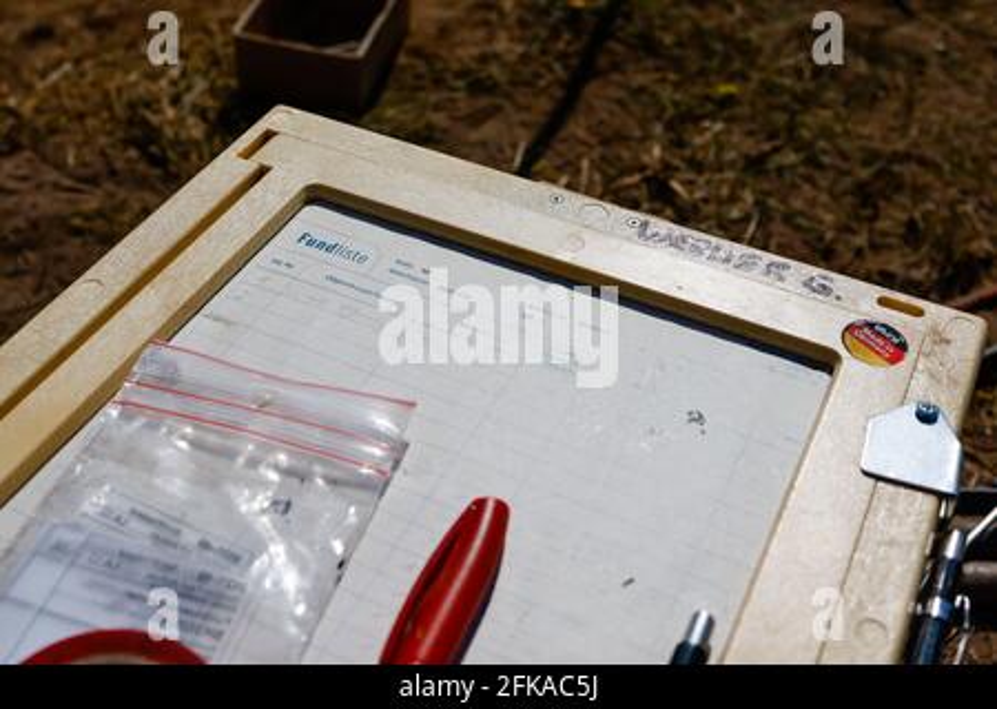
width of the metal clip @ (913, 448)? In centimeters, please. Leave out the unit. 3.4
Tell me how far into the scene the red pen @ (450, 590) sits, measured from the camera. In centimeters, please. Leave out the unit. 54.2
